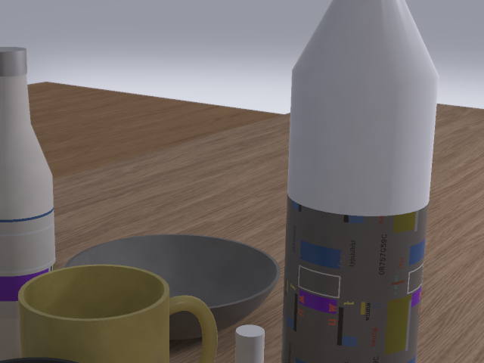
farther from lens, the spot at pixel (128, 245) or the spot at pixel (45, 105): The spot at pixel (45, 105)
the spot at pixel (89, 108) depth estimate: 568.8 cm
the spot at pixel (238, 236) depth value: 95.9 cm
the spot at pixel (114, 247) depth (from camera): 79.2 cm
